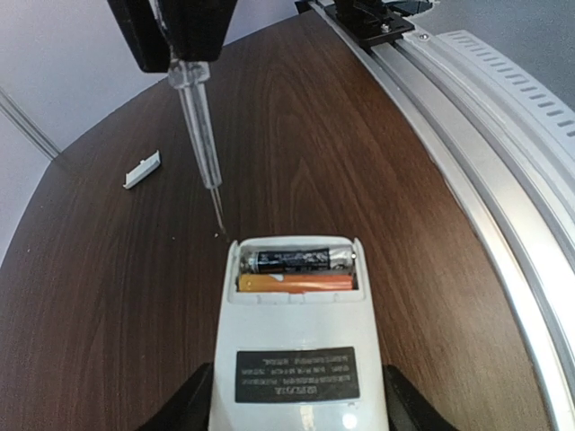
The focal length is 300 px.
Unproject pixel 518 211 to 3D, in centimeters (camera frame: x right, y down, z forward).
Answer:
(12.3, -0.7, 13.5)

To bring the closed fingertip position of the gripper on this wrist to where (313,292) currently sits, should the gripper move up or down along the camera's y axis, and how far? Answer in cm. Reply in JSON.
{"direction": "up", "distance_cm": 2.9}

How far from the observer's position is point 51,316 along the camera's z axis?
9.25 inches

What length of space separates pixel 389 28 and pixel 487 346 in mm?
321

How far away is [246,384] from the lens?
0.080 metres

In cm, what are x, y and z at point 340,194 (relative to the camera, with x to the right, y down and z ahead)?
(2.9, -1.9, 18.7)

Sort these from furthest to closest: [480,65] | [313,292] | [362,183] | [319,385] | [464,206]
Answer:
[480,65] → [362,183] → [464,206] → [313,292] → [319,385]

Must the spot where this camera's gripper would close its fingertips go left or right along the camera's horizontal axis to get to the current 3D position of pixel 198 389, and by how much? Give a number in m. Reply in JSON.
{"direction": "left", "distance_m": 0.029}

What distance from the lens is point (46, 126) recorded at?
1.854ft

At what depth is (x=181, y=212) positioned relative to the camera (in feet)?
0.778

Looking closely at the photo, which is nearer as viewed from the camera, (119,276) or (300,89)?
(119,276)

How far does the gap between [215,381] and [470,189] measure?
16.0 centimetres

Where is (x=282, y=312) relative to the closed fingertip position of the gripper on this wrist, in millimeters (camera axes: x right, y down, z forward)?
(-5, -23, 4)

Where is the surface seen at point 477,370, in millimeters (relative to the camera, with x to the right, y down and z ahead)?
(80, 64, 105)

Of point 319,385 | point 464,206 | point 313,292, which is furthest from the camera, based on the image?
point 464,206

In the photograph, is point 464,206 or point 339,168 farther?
point 339,168

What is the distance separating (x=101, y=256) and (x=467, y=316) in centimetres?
29.7

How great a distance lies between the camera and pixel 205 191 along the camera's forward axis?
24.0 cm

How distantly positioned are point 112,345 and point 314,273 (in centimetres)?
17.5

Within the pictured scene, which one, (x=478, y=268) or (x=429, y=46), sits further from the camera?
(x=429, y=46)

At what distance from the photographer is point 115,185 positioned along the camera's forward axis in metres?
0.320

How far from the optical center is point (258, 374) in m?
0.082

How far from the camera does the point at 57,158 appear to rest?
22.01 inches

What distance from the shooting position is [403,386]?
0.074 m

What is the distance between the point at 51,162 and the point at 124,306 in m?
0.636

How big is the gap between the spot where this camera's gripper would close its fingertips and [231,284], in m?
0.042

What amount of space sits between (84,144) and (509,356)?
69.1 cm
